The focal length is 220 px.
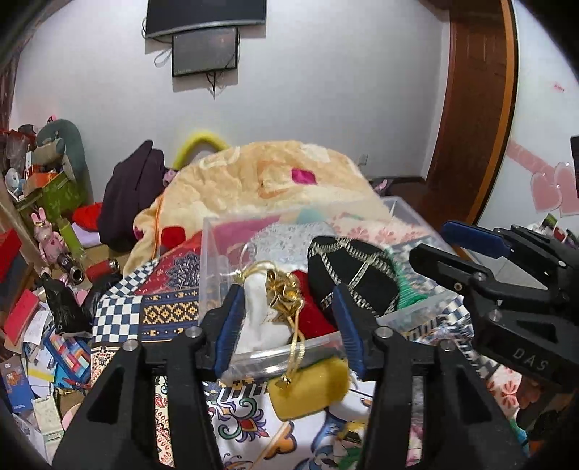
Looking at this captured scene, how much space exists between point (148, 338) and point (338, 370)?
204 mm

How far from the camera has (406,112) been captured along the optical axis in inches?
62.88

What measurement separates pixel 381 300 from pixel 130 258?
547 mm

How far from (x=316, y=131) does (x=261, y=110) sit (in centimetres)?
44.4

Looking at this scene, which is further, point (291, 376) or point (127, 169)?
point (127, 169)

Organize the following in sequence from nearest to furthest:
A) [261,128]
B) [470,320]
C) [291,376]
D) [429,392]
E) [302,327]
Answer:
[429,392] → [291,376] → [302,327] → [470,320] → [261,128]

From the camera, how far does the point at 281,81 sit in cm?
122.0

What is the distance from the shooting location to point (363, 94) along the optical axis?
141.4 centimetres

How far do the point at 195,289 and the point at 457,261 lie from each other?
0.268m

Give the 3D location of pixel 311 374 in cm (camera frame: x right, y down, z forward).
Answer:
(1.7, 10.8, 14.5)

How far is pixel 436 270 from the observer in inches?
4.15

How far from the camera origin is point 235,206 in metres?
0.630

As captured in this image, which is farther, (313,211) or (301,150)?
(301,150)

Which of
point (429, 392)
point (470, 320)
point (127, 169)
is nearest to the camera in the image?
point (429, 392)

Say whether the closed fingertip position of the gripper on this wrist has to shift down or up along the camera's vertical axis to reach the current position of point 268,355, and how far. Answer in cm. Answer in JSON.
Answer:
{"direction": "down", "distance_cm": 4.4}

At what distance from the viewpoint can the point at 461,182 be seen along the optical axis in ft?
5.294

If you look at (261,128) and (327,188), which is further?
(261,128)

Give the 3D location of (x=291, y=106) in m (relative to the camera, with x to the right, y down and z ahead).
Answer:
(0.010, -0.873, 1.348)

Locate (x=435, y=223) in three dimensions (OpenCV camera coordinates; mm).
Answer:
(1238, -88, 1609)

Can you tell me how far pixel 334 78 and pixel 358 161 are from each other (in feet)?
2.484

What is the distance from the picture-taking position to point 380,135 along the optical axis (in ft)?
5.544

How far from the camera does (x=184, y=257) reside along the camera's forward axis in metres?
0.370

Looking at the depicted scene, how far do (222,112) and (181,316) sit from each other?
138.0 cm

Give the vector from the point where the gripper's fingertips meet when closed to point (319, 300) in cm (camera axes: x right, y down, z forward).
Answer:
(2.7, 2.5, 6.2)

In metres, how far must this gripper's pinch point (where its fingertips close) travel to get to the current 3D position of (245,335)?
0.083

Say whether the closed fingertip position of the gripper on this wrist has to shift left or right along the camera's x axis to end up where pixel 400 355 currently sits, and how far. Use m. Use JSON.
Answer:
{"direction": "right", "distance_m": 0.038}

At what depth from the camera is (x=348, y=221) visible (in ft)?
0.942
